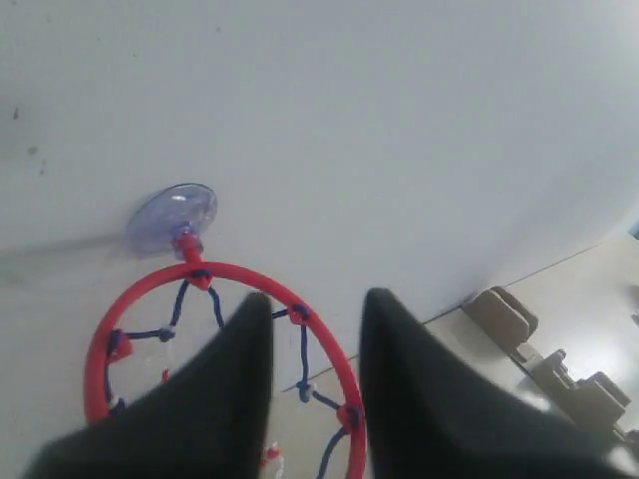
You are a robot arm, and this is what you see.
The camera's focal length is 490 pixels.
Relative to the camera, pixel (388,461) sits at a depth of 92 millimetres.
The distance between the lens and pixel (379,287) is 428 millimetres.
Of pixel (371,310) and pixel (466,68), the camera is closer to pixel (371,310).
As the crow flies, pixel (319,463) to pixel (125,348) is 324 millimetres.
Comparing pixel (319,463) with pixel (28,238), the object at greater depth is pixel (319,463).
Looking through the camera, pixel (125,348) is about 157 millimetres away.
